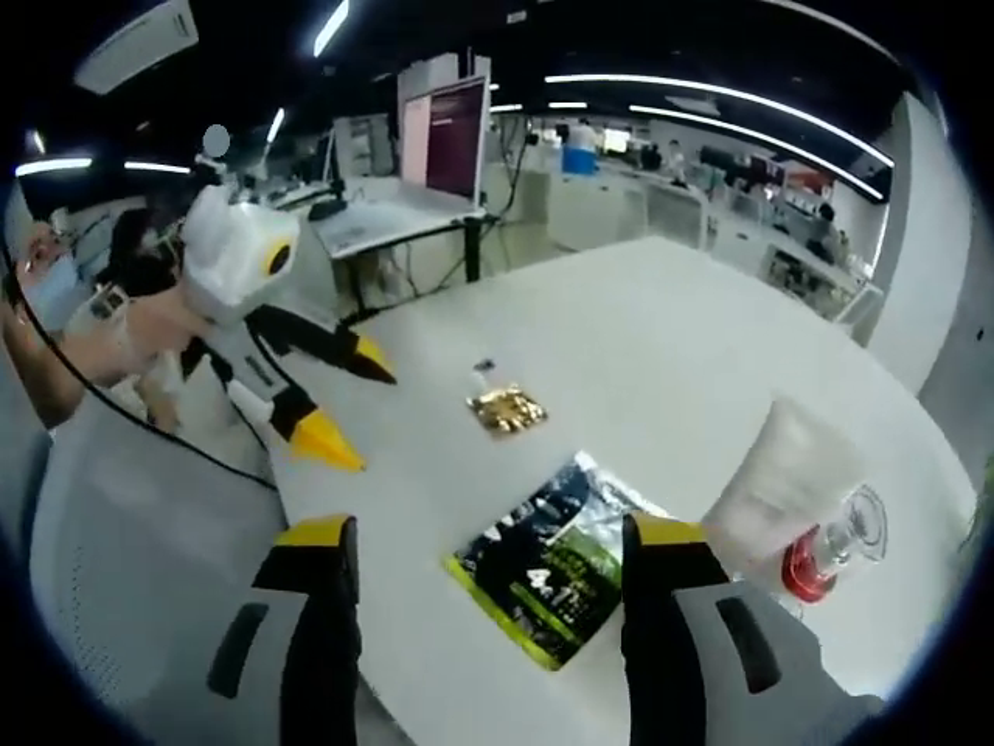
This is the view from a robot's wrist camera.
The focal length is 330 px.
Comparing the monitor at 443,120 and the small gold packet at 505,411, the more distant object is the monitor.
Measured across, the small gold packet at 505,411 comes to 6.4 cm.
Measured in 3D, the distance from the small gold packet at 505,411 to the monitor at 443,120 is 52.6 cm.
